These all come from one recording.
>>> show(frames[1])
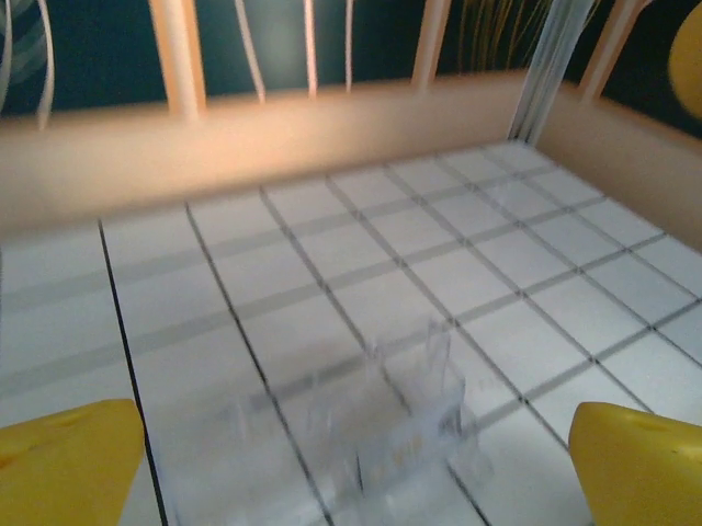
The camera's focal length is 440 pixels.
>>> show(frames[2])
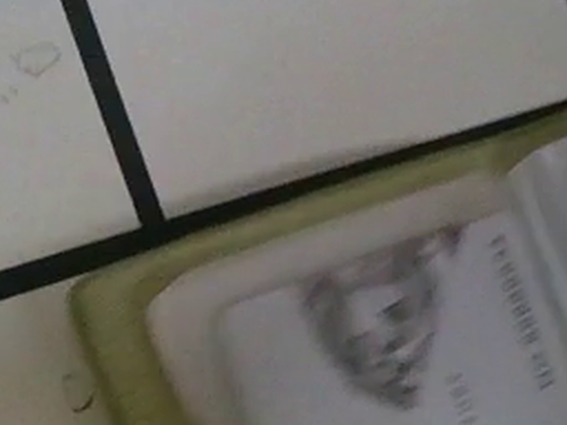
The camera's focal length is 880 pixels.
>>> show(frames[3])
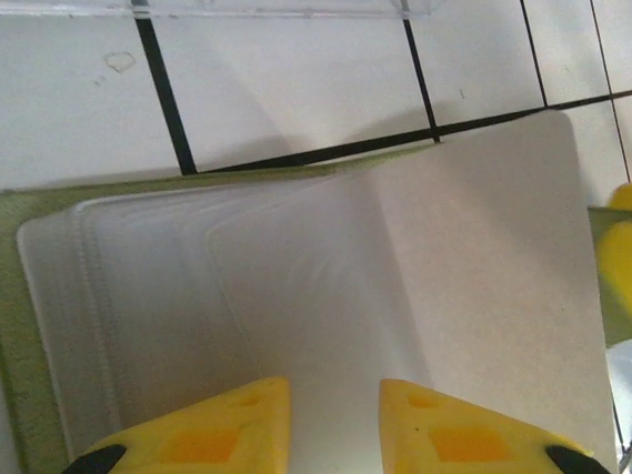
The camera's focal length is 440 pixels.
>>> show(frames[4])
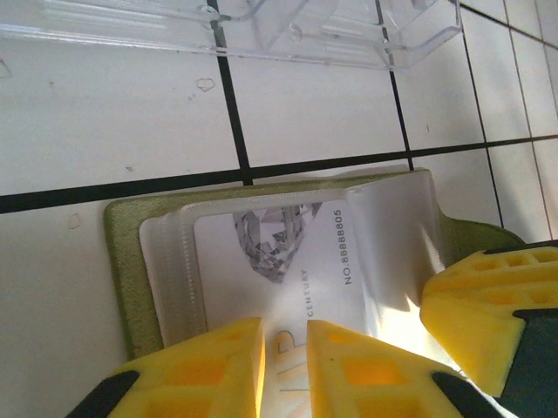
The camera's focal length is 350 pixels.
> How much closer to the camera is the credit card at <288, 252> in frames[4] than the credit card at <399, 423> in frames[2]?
2.1cm
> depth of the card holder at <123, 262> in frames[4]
8.8cm
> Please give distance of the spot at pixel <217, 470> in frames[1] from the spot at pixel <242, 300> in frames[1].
17.1cm
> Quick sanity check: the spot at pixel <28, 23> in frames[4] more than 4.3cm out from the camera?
yes
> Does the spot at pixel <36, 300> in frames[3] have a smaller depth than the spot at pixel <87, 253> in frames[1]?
yes
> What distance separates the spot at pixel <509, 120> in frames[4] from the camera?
27.0cm
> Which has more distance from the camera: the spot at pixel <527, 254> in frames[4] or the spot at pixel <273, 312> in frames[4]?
the spot at pixel <527, 254> in frames[4]
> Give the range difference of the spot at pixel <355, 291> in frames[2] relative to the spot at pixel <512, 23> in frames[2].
-4.2cm
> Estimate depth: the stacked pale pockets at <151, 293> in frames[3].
9.8cm
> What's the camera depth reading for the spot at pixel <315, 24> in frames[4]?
14.3cm
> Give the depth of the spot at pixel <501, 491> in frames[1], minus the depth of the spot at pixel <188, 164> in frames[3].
21.6cm
